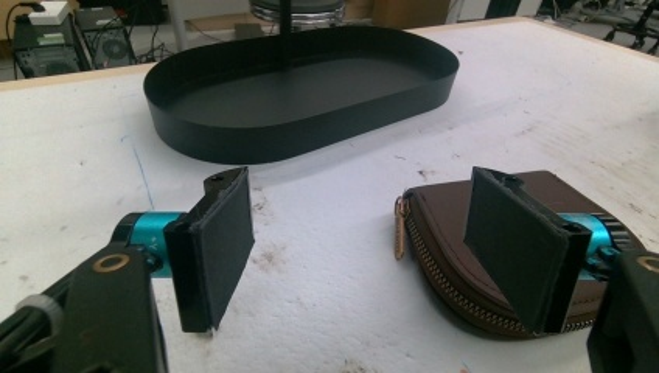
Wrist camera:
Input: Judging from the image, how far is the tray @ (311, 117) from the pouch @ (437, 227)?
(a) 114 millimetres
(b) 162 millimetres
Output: a
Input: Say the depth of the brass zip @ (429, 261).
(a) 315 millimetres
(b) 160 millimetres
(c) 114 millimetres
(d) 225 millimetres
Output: b
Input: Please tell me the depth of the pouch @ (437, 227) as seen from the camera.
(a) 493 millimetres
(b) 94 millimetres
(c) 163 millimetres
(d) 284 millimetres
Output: c
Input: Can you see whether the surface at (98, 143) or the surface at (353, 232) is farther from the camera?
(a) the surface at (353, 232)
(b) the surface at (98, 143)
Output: b
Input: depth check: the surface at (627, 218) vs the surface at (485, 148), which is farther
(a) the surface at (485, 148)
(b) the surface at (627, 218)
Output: a
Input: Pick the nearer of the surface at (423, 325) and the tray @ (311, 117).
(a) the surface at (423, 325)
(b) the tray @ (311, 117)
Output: a
